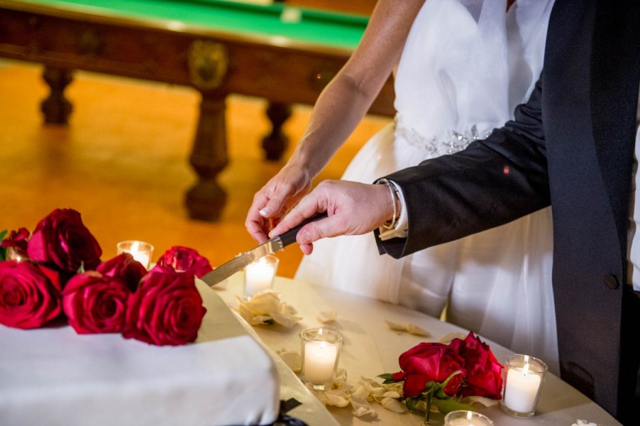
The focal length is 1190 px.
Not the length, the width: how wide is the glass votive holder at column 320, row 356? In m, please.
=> 0.04
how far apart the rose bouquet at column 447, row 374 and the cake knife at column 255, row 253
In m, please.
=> 0.29
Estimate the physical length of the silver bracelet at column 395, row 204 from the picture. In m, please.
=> 0.06
